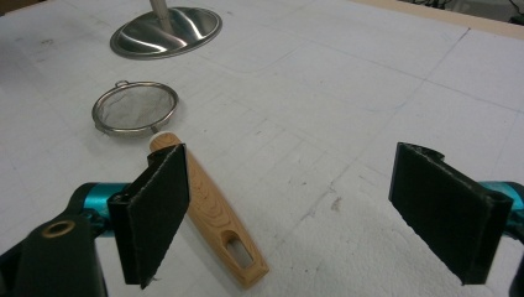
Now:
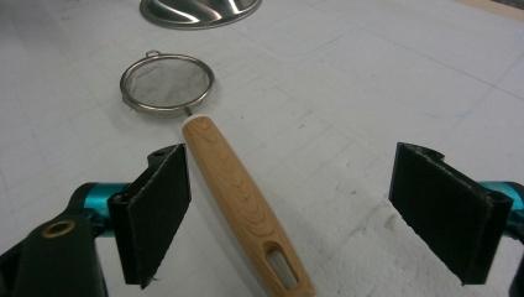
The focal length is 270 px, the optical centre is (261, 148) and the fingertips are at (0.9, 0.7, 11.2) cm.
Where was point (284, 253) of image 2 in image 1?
[240, 238]
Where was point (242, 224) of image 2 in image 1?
[203, 219]
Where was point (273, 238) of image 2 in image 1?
[230, 227]
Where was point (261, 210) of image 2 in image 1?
[219, 206]
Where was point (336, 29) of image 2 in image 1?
[289, 44]
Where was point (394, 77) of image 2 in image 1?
[340, 81]
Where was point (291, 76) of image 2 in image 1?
[248, 90]
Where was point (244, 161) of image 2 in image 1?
[207, 168]
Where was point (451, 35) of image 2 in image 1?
[389, 39]
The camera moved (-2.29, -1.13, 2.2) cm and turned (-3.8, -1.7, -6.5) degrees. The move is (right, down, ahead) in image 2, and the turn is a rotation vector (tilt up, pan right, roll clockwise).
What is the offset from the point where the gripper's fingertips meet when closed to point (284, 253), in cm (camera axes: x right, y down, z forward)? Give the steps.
Match in image 1: (240, 238)
Lens distortion: small
Corrected for the turn = (240, 238) rotated by (3.8, 1.7, 6.5) degrees = (240, 216)
Parallax in x = 240 − 284 = -44 px
Pixels from centre = 240 − 261 = -21 px
Depth = (focal length × move right − pixels from centre × move ahead) / parallax = (270 × (-2.29) − (-21) × 2.2) / (-44) = (-618.3 − (-46.2)) / (-44) = -572.1 / (-44) = 13.0 cm
Right of the camera = (x − centre x) × depth / focal length = (284 − 261) × 13.0 / 270 = 1.1 cm
Down from the camera = (y − centre y) × depth / focal length = (253 − 148) × 13.0 / 270 = 5.1 cm
From the fingertips = (right, down, depth) − fingertips = (1.1, 5.1, 13.0) − (0.9, 0.7, 11.2) = (0.2, 4.4, 1.8) cm
Would the fingertips close on that exact spot? no
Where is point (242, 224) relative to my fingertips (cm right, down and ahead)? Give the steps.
Match in image 1: (203, 219)
Lens distortion: small
Corrected for the turn = (203, 219) rotated by (3.8, 1.7, 6.5) degrees = (206, 193)
Parallax in x = 206 − 242 = -36 px
Pixels from centre = 206 − 261 = -55 px
Depth = (focal length × move right − pixels from centre × move ahead) / parallax = (270 × (-2.29) − (-55) × 2.2) / (-36) = (-618.3 − (-121)) / (-36) = -497.3 / (-36) = 13.8 cm
Right of the camera = (x − centre x) × depth / focal length = (242 − 261) × 13.8 / 270 = -1.0 cm
Down from the camera = (y − centre y) × depth / focal length = (224 − 148) × 13.8 / 270 = 3.9 cm
From the fingertips = (right, down, depth) − fingertips = (-1.0, 3.9, 13.8) − (0.9, 0.7, 11.2) = (-1.9, 3.2, 2.6) cm
Would the fingertips close on that exact spot? no
